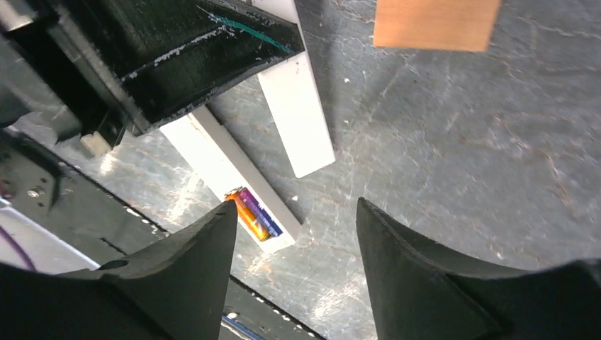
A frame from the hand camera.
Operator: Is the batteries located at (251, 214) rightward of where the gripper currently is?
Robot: no
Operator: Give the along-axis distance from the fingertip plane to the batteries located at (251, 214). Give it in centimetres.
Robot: Approximately 3.6 centimetres.
